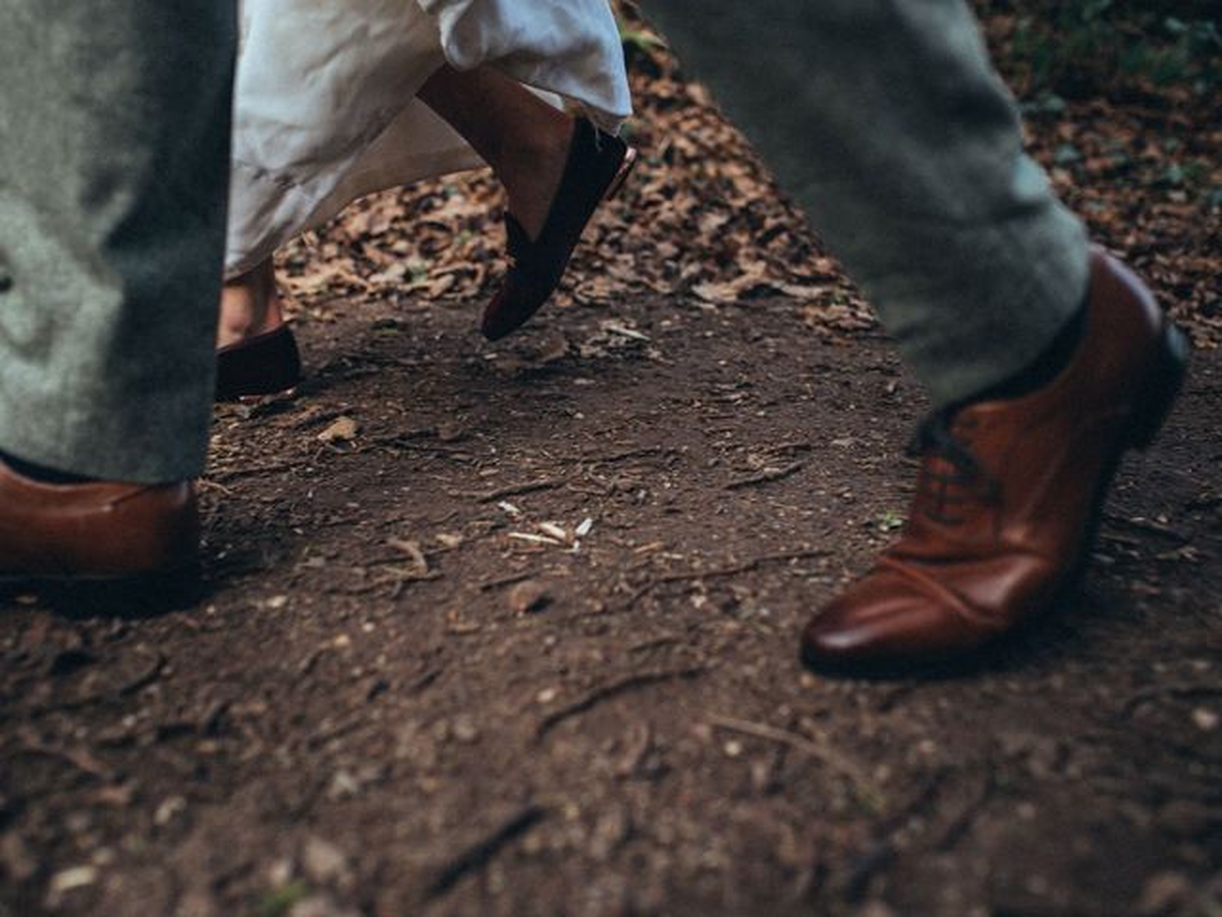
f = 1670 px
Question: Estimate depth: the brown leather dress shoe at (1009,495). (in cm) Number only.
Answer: 99.0

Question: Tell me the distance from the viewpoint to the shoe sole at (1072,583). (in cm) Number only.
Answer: 101.3

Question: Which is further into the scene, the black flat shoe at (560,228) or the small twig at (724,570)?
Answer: black flat shoe

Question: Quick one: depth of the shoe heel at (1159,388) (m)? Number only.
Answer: 0.993

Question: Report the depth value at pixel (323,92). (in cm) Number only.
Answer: 136.1

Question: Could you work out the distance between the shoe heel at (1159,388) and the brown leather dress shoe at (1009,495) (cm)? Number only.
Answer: 11.0

